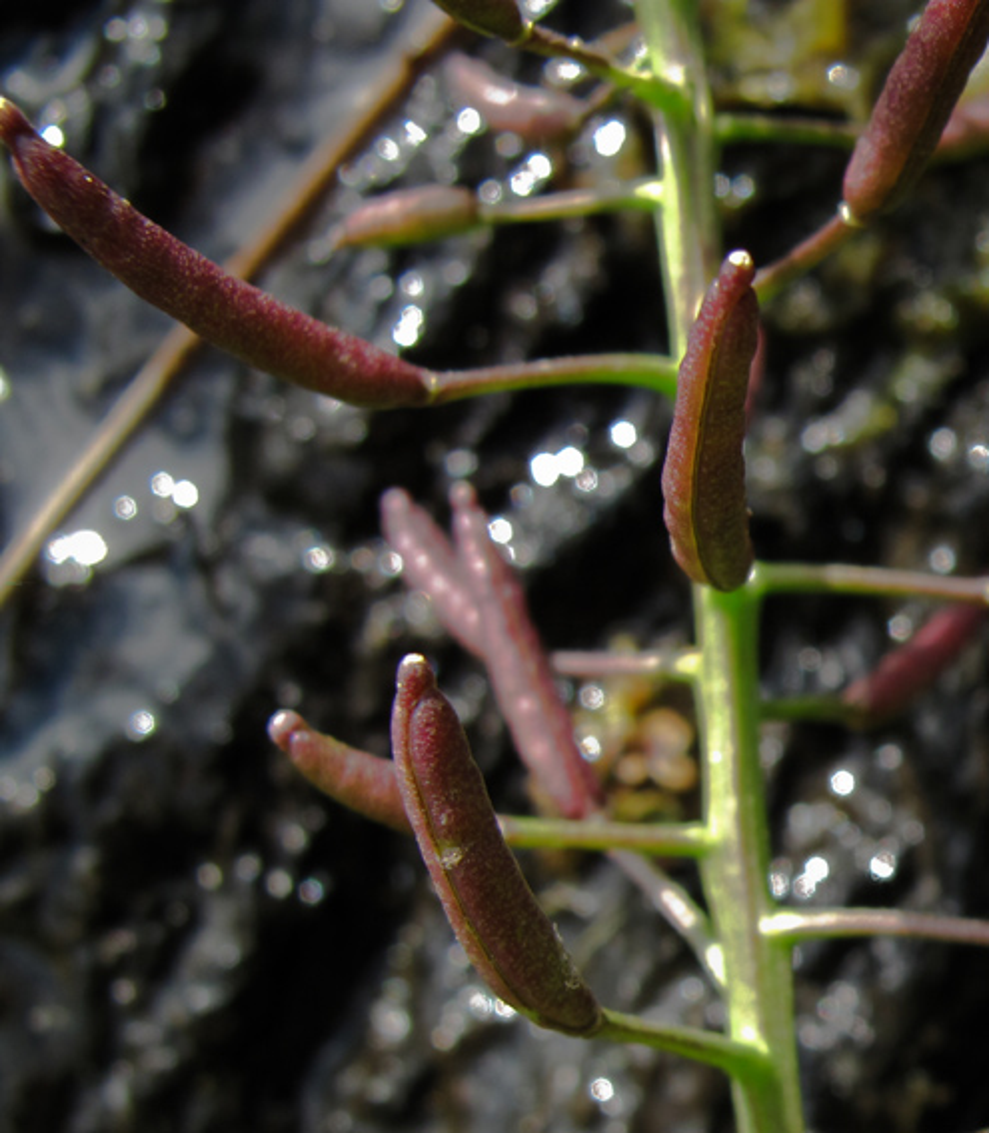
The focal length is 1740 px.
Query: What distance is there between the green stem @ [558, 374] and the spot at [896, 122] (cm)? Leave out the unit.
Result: 1.4
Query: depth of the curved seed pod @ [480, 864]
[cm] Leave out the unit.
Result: 4.8
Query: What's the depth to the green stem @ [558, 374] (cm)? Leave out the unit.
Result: 6.0
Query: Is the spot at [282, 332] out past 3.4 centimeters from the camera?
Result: Yes
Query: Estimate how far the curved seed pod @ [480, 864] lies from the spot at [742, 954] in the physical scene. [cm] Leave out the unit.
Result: 1.5
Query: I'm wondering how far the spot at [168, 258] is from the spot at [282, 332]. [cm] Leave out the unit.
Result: 0.4
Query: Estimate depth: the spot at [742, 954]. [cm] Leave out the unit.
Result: 5.8
